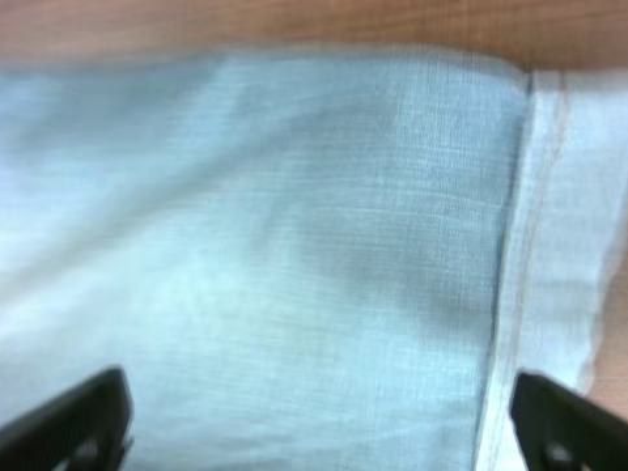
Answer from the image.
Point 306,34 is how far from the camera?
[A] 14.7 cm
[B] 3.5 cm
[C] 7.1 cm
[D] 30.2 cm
A
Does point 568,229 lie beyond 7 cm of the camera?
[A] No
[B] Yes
B
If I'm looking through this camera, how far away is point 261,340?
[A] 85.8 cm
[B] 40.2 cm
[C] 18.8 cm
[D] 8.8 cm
C
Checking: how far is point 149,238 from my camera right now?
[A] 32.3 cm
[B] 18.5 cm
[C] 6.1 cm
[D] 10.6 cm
B
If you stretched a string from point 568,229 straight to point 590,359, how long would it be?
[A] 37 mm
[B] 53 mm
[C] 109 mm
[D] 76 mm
B
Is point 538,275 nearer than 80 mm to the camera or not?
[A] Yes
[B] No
B
